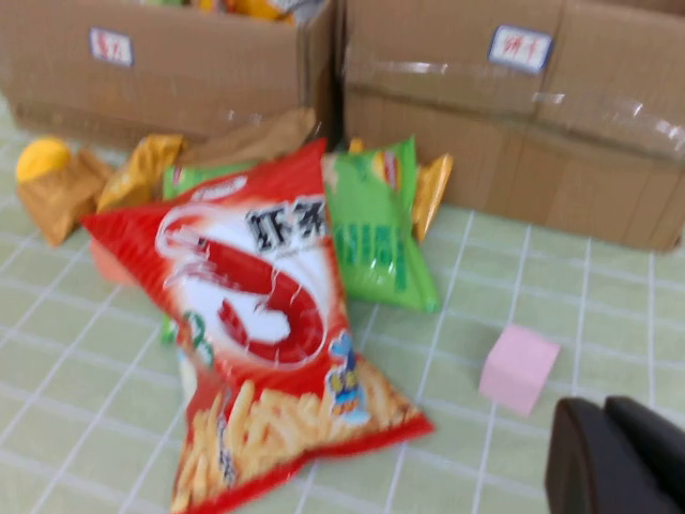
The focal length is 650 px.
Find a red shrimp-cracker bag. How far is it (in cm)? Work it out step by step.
Position in the image: (233, 257)
Edges: (207, 182), (301, 467)
Apparent size = √((301 − 207)² + (467 − 182)²) = 300 px
Real size ≈ 18.4 cm
Depth = focal length × real size / apparent size = 650 × 18.4 / 300 = 39.9 cm
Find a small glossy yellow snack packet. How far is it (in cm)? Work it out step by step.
Position in the image: (134, 184)
Edges: (127, 163), (157, 188)
Apparent size = √((157 − 127)² + (188 − 163)²) = 39 px
Real size ≈ 3.1 cm
Depth = focal length × real size / apparent size = 650 × 3.1 / 39 = 51.7 cm
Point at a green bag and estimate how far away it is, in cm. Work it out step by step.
Position in the image: (369, 184)
Edges: (367, 152), (390, 303)
Apparent size = √((390 − 367)² + (303 − 152)²) = 153 px
Real size ≈ 11.5 cm
Depth = focal length × real size / apparent size = 650 × 11.5 / 153 = 48.9 cm
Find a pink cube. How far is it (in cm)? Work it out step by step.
Position in the image: (519, 363)
Edges: (499, 403), (534, 333)
Apparent size = √((534 − 499)² + (403 − 333)²) = 78 px
Real size ≈ 5.2 cm
Depth = focal length × real size / apparent size = 650 × 5.2 / 78 = 43.3 cm
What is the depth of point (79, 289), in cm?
49.1
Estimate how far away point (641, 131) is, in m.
0.45
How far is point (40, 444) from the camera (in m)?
0.41
